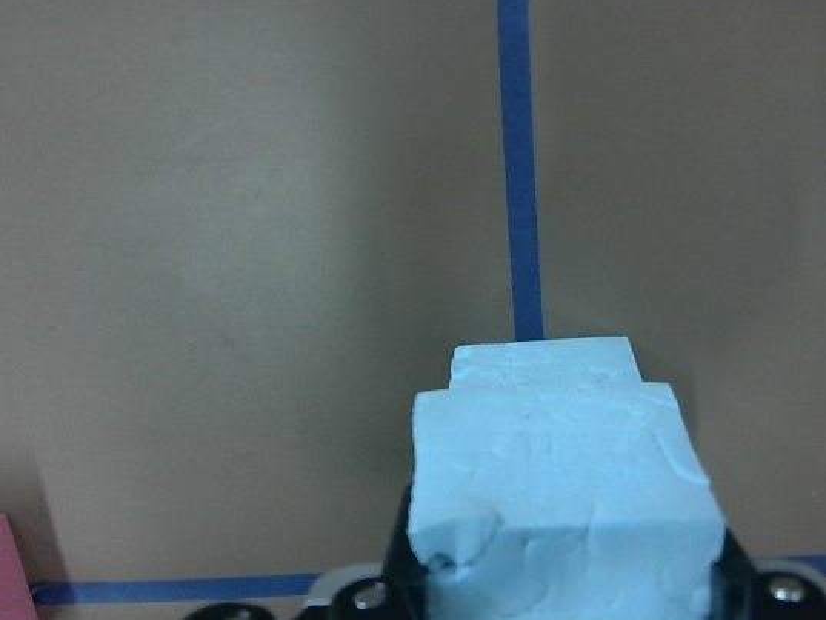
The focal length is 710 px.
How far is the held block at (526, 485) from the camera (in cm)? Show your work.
True size ≈ 6.1 cm
Edge pixels: (413, 485), (709, 485)
Apparent size = 709 − 413 = 296 px
Depth = focal length × true size / apparent size = 710 × 6.1 / 296 = 14.6 cm
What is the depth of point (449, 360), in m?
0.254
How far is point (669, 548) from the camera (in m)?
0.135
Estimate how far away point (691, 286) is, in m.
0.246
